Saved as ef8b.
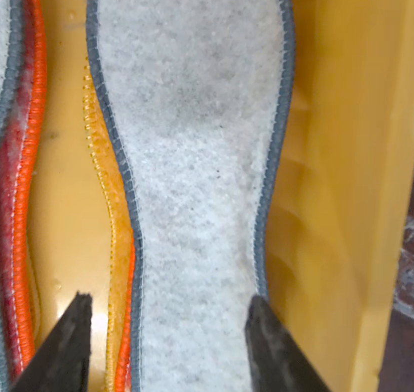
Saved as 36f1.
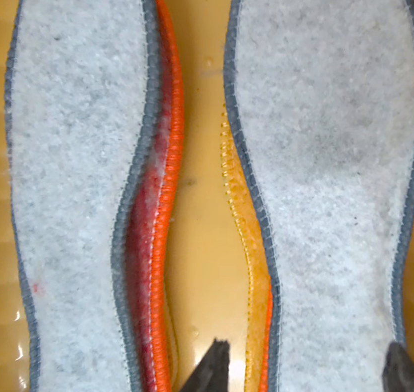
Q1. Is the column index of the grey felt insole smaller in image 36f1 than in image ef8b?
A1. no

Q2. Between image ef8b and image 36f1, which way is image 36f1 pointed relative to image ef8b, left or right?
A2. left

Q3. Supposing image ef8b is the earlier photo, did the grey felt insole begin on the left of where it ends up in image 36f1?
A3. yes

